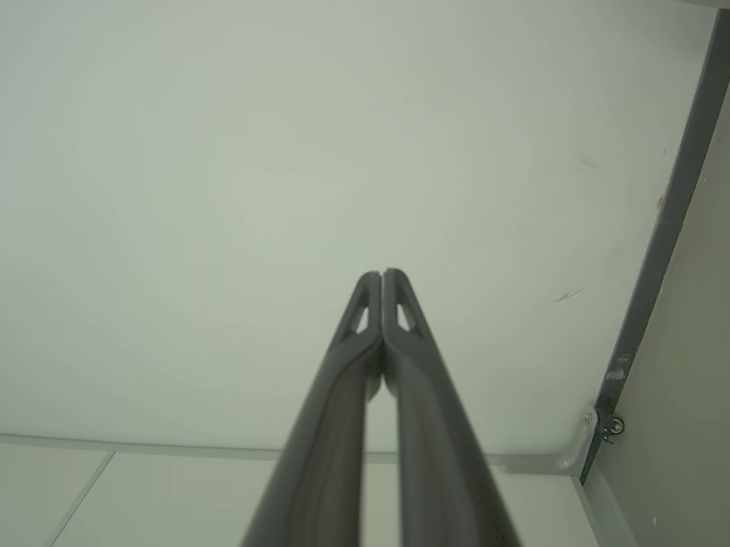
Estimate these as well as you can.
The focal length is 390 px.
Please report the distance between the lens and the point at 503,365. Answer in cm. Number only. 91.4
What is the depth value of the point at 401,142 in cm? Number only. 68.3
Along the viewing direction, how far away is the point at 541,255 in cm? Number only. 77.7
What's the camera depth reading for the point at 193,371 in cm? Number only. 91.9
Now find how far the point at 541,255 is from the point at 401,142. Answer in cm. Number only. 35.3
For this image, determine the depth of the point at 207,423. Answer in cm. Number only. 100.1
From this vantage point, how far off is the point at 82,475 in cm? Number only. 92.6
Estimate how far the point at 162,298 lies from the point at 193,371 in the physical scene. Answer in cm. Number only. 20.5
